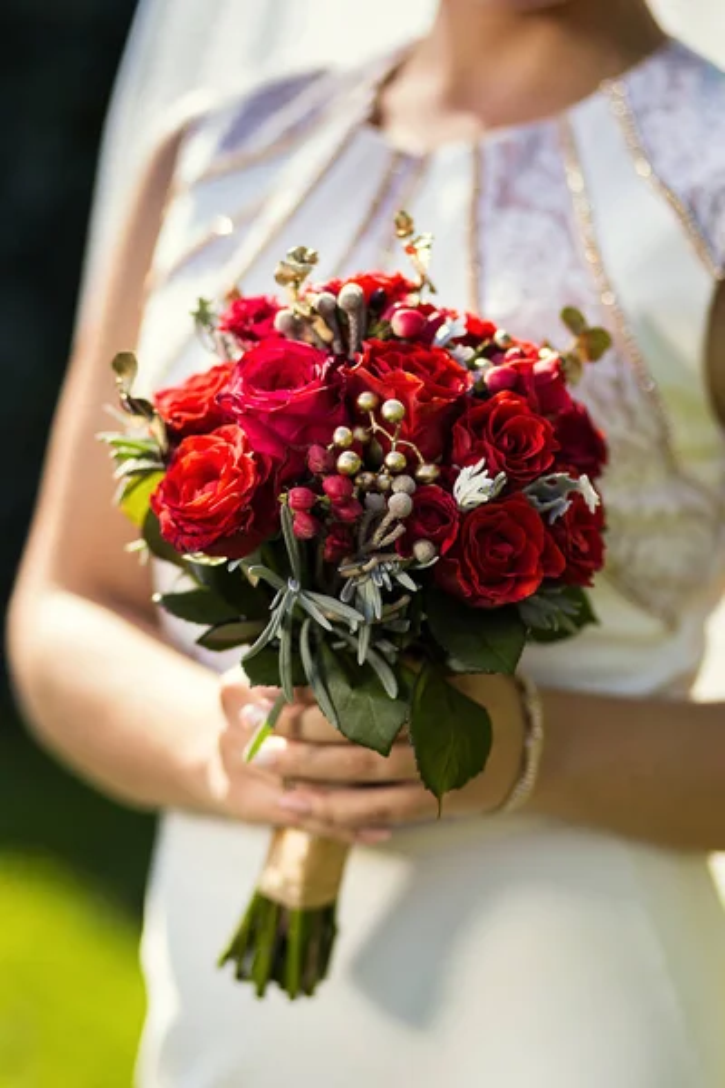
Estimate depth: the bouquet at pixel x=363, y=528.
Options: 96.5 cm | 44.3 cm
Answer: 96.5 cm
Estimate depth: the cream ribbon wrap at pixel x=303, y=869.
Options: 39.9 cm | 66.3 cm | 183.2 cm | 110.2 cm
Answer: 110.2 cm
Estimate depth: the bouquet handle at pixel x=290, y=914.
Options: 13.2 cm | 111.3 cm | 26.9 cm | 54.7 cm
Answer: 111.3 cm
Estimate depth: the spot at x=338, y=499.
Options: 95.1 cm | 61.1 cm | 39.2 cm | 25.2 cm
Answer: 95.1 cm
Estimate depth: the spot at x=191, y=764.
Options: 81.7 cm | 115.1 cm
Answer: 115.1 cm
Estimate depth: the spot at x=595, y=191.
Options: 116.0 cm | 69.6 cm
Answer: 116.0 cm
